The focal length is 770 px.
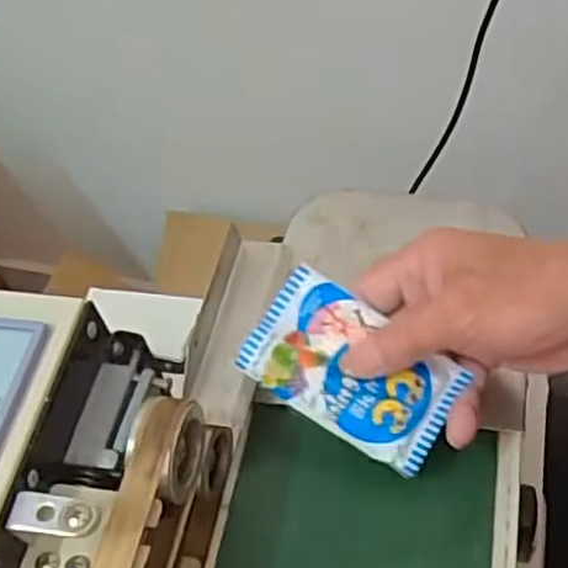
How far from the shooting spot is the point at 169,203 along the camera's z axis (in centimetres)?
123.2

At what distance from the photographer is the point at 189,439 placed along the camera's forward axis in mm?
360

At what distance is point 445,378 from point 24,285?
1340 mm

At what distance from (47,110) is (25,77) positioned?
0.188 ft

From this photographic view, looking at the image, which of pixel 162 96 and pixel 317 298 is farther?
pixel 162 96

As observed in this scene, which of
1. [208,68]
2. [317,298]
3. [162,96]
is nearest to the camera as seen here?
[317,298]

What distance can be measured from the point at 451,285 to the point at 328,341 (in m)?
0.071

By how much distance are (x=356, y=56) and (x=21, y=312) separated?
25.56 inches

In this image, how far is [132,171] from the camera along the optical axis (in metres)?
1.174

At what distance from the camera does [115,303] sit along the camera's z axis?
28.09 inches

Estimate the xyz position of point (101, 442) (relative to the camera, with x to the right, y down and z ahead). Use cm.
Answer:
(-8.1, 7.3, 34.8)

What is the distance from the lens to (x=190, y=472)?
1.178 ft

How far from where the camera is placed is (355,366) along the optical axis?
0.375m

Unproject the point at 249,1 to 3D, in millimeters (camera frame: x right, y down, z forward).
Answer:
(-31, -279, 816)

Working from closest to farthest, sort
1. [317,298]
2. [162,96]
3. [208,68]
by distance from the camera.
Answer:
[317,298]
[208,68]
[162,96]

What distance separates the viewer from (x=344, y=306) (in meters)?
0.387

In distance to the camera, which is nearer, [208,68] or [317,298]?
[317,298]

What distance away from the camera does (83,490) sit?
331 mm

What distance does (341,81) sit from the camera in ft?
3.081

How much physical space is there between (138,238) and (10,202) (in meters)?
0.296

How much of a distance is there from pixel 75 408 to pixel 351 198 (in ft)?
0.774

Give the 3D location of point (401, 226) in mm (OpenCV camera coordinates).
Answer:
(75, -35, 489)
